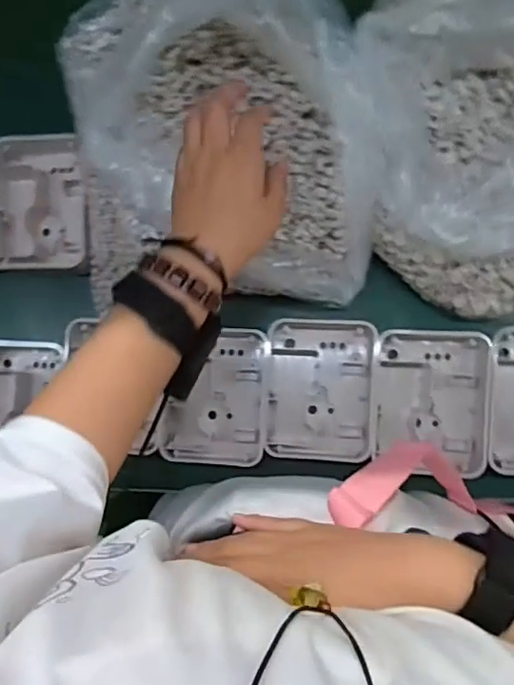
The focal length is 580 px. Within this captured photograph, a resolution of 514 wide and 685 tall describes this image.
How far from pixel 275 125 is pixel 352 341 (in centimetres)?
20.9

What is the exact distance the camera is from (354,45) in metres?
0.480

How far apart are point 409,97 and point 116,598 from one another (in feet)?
1.465

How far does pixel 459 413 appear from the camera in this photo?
0.557m

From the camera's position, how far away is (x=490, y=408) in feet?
1.745

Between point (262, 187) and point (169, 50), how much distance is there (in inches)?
8.19

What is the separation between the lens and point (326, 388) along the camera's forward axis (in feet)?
1.876

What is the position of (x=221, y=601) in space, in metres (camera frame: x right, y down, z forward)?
(-0.014, 0.100, 0.211)

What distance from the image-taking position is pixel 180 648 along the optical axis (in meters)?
0.182

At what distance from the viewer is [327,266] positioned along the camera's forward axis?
528 millimetres

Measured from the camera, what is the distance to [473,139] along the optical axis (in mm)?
552

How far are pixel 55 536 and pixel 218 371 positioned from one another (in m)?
0.300

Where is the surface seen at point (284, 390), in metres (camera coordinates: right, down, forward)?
(0.025, 0.053, 0.577)

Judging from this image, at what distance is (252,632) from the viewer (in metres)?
0.198

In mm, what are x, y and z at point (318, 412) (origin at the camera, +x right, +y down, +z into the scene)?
(58, 73, 569)

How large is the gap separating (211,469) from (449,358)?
249mm

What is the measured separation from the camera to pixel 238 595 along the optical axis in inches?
8.62
